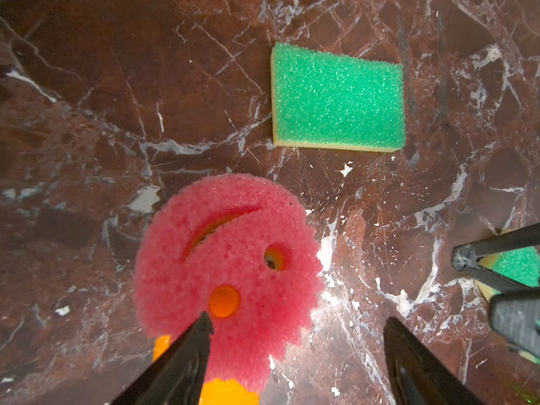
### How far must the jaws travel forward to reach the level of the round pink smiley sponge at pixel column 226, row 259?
1.3 in ahead.

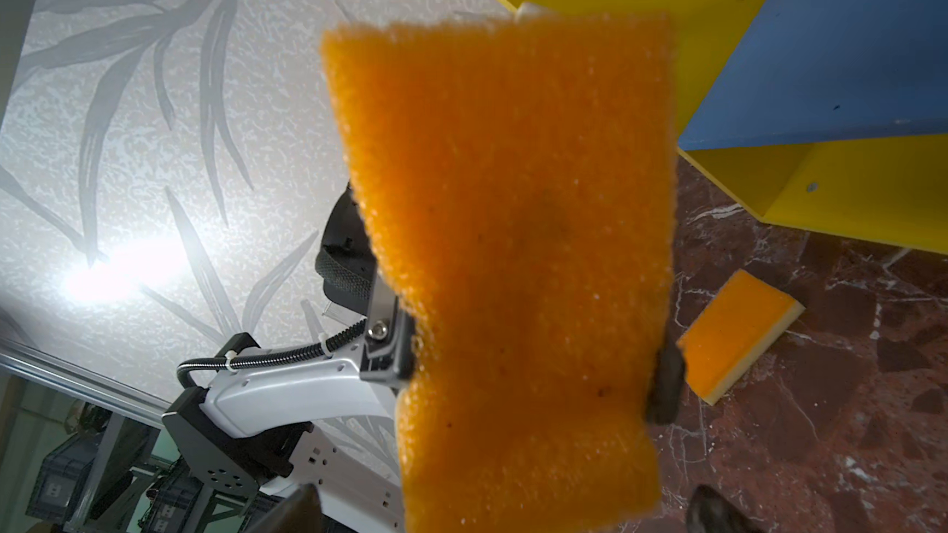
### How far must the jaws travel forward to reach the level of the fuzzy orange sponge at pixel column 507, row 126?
0.4 in ahead.

